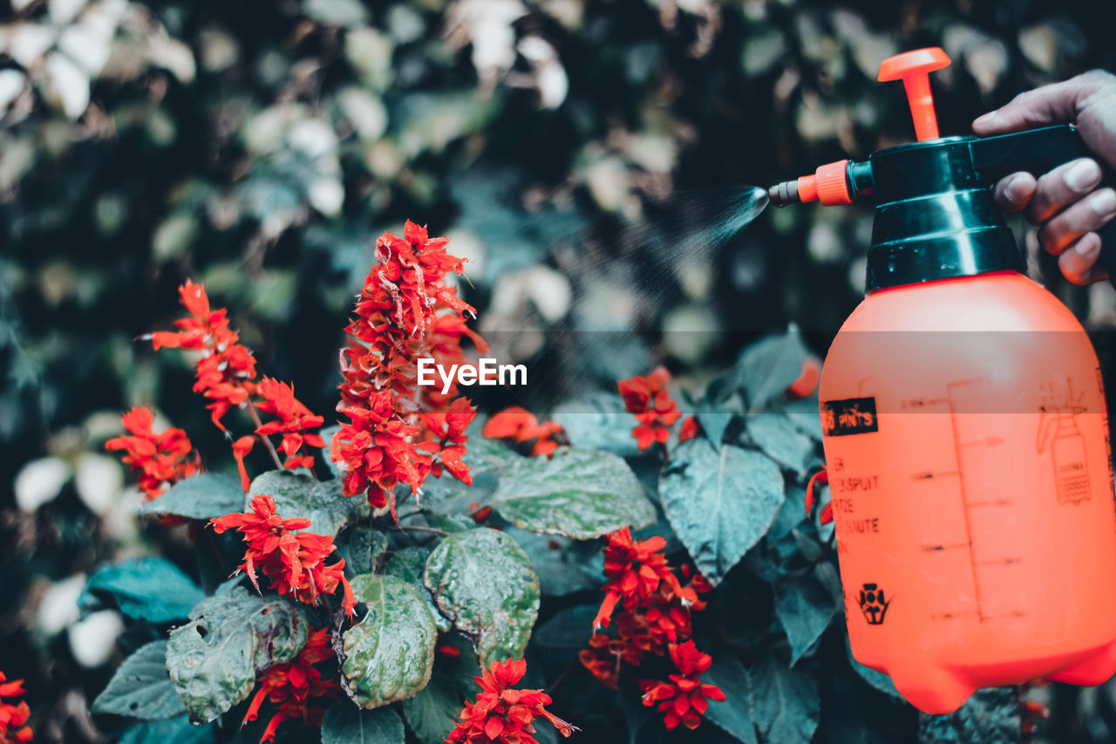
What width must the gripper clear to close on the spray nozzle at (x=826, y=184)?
0.021 metres
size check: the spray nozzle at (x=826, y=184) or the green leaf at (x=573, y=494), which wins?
The green leaf
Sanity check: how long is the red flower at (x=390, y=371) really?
0.138 metres
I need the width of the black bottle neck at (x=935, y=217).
0.071 metres
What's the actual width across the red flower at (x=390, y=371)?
0.069 metres
